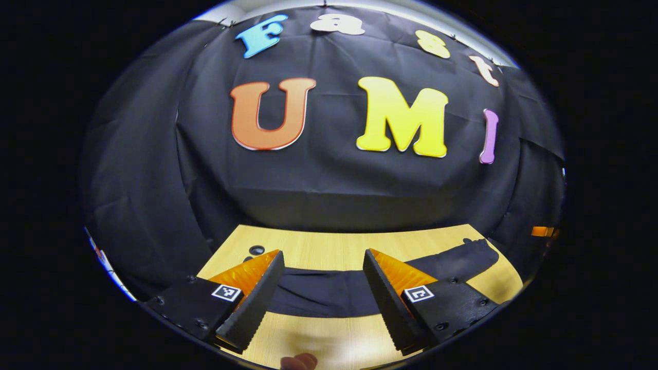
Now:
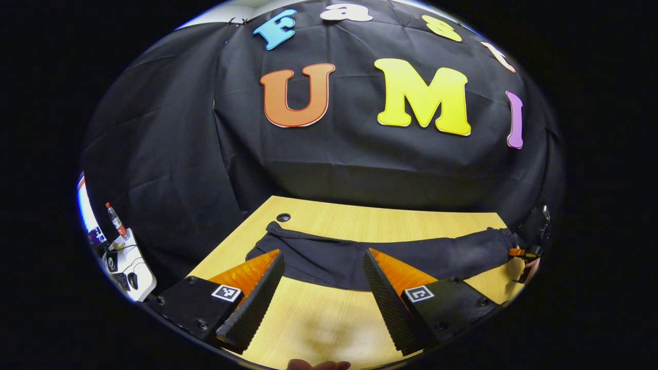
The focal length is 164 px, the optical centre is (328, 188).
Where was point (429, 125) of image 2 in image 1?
[407, 149]
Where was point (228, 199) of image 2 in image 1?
[191, 227]
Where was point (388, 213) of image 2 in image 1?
[366, 238]
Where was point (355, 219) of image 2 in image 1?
[335, 248]
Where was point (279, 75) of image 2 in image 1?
[252, 88]
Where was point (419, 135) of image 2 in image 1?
[397, 159]
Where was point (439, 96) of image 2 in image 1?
[419, 119]
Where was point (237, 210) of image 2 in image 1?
[202, 238]
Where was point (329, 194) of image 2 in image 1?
[302, 222]
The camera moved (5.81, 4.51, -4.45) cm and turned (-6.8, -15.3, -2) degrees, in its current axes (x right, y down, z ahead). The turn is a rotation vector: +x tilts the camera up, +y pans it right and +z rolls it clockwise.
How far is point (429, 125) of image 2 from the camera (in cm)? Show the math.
In image 1: (407, 149)
Lens distortion: too large to triangulate
Depth: about 42.3 cm
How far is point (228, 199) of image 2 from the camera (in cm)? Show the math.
In image 1: (191, 227)
Lens distortion: too large to triangulate
Depth: about 73.6 cm
